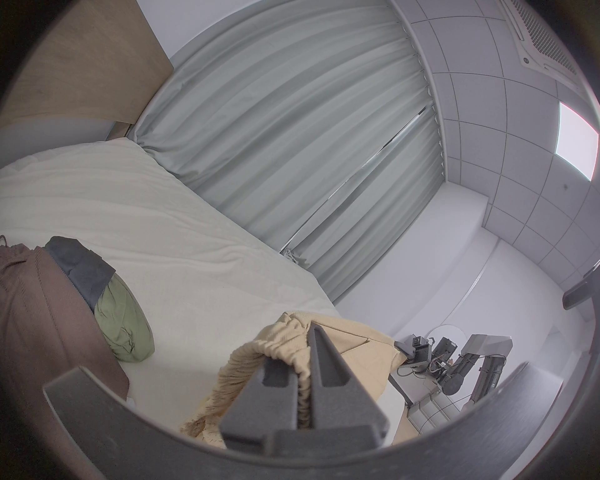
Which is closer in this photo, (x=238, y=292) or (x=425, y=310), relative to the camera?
(x=238, y=292)

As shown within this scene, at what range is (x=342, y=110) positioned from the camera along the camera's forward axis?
1.005 m

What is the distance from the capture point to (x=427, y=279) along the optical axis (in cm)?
185.1

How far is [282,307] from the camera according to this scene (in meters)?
0.710

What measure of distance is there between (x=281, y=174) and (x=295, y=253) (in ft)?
2.479

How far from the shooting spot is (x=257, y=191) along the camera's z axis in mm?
1112

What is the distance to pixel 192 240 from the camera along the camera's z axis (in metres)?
0.549

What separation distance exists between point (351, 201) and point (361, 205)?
5.50 inches

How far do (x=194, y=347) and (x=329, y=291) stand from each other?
1.940 m

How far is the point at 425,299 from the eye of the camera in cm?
180.5

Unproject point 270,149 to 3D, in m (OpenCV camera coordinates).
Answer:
(-0.196, -0.605, 0.987)

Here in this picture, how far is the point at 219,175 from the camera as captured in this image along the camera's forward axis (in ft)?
3.163

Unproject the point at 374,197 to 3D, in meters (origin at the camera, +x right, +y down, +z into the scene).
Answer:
(0.762, -0.443, 1.530)

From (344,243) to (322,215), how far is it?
1.674 feet

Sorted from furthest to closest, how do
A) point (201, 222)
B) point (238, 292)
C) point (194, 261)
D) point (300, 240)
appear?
point (300, 240) > point (201, 222) > point (238, 292) > point (194, 261)

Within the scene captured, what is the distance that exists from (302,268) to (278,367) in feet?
5.309

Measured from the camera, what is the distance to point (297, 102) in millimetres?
889

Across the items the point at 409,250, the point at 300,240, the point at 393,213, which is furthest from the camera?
the point at 409,250

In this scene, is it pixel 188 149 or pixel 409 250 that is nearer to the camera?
pixel 188 149

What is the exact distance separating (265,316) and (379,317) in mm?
2029

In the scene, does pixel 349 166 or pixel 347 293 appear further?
pixel 347 293

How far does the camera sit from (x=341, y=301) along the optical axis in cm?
225.0

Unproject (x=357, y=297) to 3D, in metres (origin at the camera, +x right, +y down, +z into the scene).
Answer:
(0.830, 0.817, 2.171)
